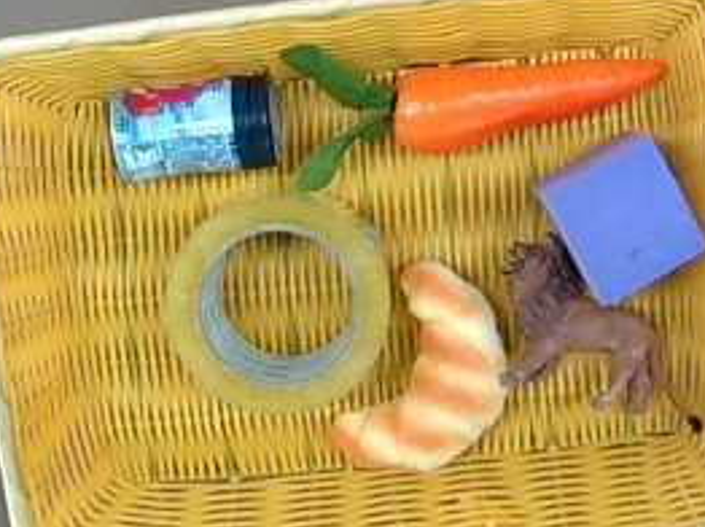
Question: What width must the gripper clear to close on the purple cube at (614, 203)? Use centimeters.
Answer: 6.0 cm

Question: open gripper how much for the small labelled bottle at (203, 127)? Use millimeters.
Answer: 42 mm

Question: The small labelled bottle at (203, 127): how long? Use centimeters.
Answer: 8.3 cm

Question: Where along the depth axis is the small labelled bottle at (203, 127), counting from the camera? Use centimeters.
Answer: 50.8 cm

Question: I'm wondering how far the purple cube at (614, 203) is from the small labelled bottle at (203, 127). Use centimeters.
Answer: 20.4 cm

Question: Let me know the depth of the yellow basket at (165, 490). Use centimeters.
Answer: 58.1 cm

